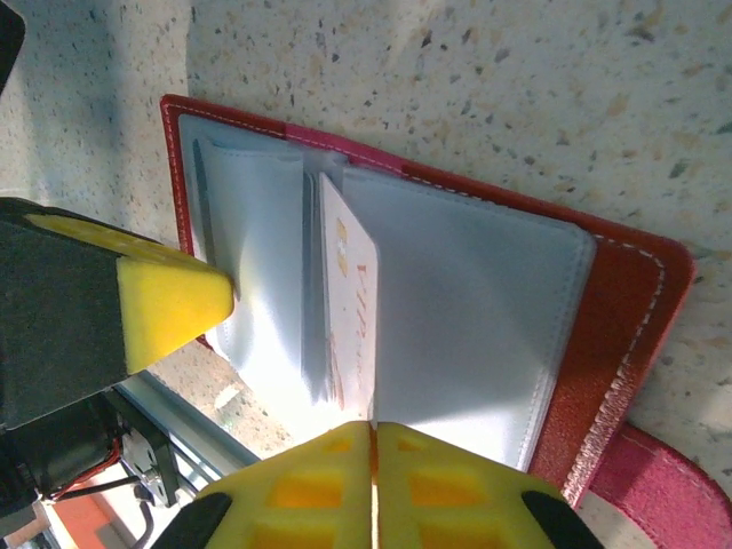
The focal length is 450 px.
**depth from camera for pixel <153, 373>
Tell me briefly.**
Maybe 27.7 centimeters.

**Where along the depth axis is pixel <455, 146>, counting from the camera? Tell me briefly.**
Its depth is about 9.6 centimeters.

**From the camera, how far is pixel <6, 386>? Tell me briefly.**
That's 11.9 centimeters.

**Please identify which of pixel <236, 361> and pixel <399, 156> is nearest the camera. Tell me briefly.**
Pixel <399, 156> is closer.

